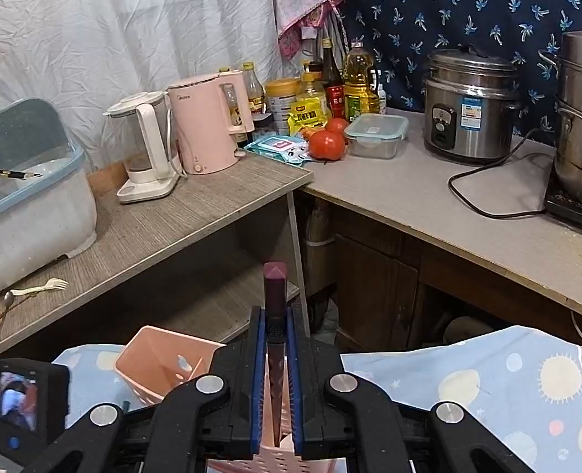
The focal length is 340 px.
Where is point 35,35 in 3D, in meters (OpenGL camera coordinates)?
(-0.579, 0.460, -0.516)

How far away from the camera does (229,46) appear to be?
91.1 cm

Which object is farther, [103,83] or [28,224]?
[103,83]

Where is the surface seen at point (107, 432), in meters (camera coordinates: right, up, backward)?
(-0.036, -0.039, -0.053)

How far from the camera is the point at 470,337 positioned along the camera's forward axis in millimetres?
880

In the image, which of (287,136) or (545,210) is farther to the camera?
(287,136)

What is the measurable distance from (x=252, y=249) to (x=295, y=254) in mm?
230

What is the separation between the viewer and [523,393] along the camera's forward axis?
11.60 inches

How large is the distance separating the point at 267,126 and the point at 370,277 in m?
0.523

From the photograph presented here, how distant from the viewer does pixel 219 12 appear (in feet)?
2.762

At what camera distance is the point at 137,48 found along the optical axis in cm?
73.3

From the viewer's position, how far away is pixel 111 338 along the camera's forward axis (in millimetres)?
818

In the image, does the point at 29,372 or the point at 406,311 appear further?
the point at 406,311

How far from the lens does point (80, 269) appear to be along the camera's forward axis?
0.539 metres

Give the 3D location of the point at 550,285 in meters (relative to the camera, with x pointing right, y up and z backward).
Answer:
(0.399, -0.076, -0.411)

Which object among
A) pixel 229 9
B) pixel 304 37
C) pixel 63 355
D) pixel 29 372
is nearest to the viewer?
pixel 29 372

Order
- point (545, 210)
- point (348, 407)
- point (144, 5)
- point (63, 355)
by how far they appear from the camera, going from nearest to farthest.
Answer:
point (348, 407)
point (63, 355)
point (545, 210)
point (144, 5)

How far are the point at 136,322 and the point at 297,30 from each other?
1067 millimetres

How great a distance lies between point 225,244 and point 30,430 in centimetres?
96.6

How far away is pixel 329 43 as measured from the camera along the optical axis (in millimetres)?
941

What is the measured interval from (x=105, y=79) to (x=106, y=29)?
13.1 centimetres

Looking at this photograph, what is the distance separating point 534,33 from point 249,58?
865 mm

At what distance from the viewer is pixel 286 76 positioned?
3.563 feet
